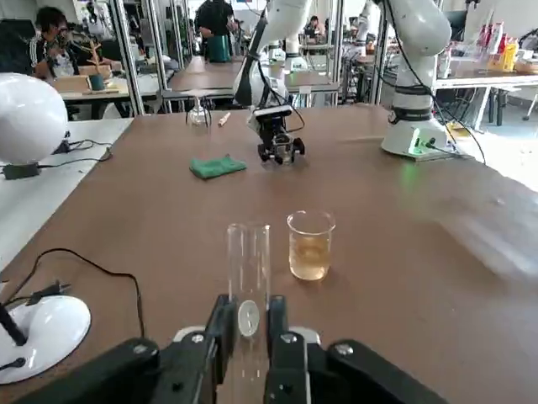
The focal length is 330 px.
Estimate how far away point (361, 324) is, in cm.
46.7
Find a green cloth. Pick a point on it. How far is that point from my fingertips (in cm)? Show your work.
Where the fingertips would meet: pixel (253, 312), depth ≈ 15.6 cm
Green cloth: pixel (215, 167), depth ≈ 94.5 cm
Forward = object depth − fingertip depth = 94.5 − 15.6 = 78.9 cm
Right of the fingertips ≈ -15.0 cm
Down from the fingertips ≈ -16.2 cm
Distance = √(forward² + right² + down²) = √(78.9² + (-15.0)² + (-16.2)²) = 81.9 cm
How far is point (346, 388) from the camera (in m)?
0.097
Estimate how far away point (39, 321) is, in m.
0.451
